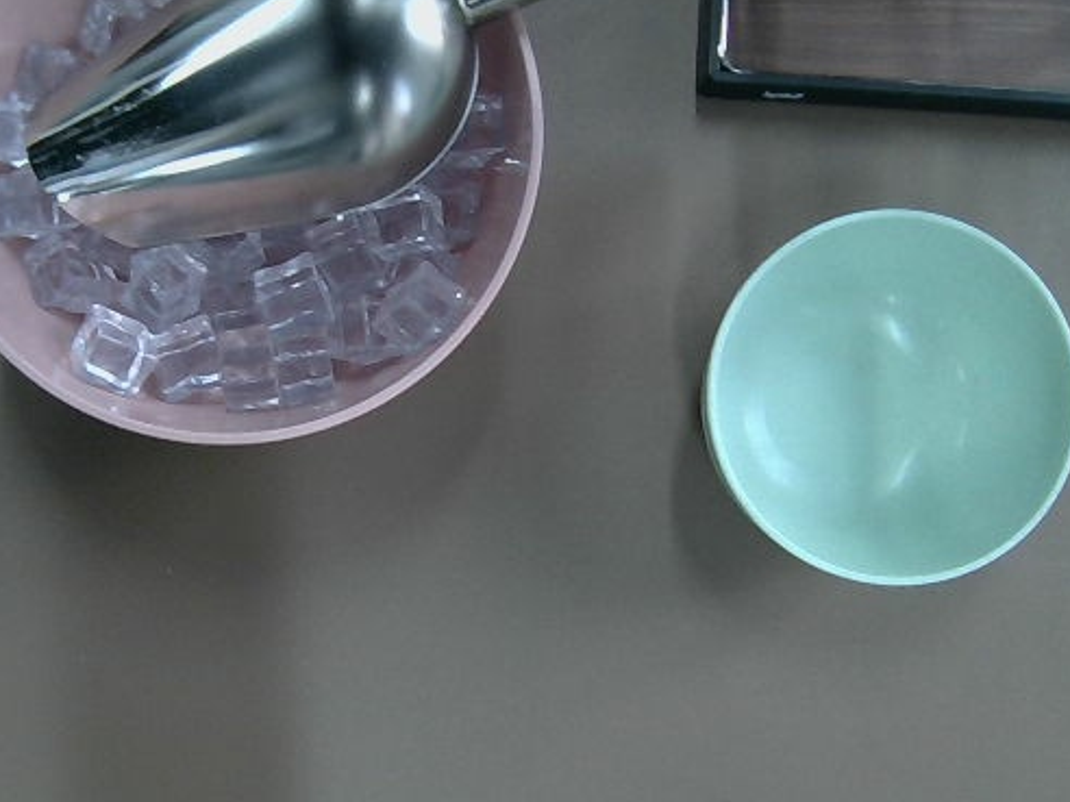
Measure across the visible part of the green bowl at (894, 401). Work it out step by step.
Real size ≈ 13.6 cm
Edges: (811, 565), (979, 231)
Size in pixels = sqrt((979 - 811)^2 + (565 - 231)^2) = 374 px
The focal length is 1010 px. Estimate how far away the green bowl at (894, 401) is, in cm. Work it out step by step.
Depth = focal length * real size / size in pixels = 1010 * 13.6 / 374 = 36.7 cm
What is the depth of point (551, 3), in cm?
41.7
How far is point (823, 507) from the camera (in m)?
0.401
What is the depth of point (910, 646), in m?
0.411
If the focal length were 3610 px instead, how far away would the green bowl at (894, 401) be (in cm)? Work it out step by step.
Depth = focal length * real size / size in pixels = 3610 * 13.6 / 374 = 131.3 cm
